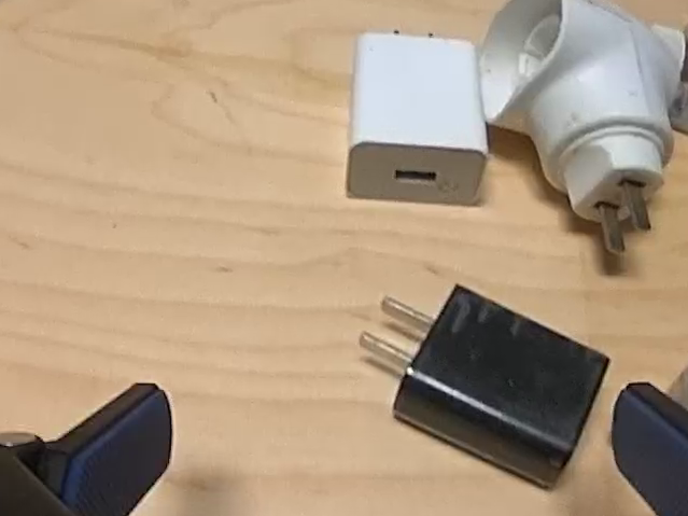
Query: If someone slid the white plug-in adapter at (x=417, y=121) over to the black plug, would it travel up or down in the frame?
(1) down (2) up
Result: 1
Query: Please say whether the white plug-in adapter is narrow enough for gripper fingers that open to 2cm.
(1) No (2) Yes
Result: 1
